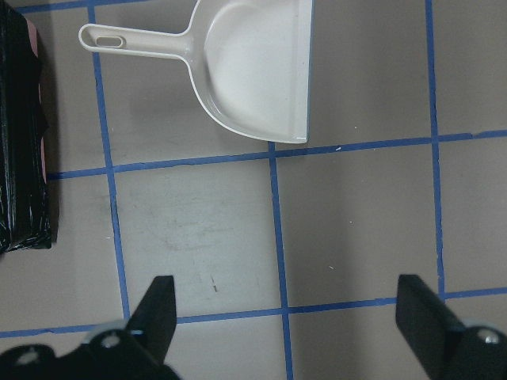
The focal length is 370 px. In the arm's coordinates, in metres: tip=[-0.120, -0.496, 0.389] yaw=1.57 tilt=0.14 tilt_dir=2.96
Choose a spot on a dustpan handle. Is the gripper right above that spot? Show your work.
Dustpan handle: at (101, 39)
Where the gripper would land: (267, 198)
Offset right in the image ~ -0.203 m
Offset up in the image ~ 0.205 m
Image right, in the arm's axes = (cos(yaw), sin(yaw)) = (cos(1.57), sin(1.57)) = (0.001, 1.000)
Image up, in the arm's axes = (-sin(yaw), cos(yaw)) = (-1.000, 0.001)
Move = offset right * image right + offset up * image up = -0.203 * (0.001, 1.000) + 0.205 * (-1.000, 0.001) = (-0.205, -0.203) m
New position = tip + move = (-0.120, -0.496) + (-0.205, -0.203) = (-0.325, -0.699) m
Distance to move = sqrt((-0.205)**2 + (-0.203)**2) = 0.289 m
Lined up (within 0.02 m)? 0.289 >= 0.02, so no
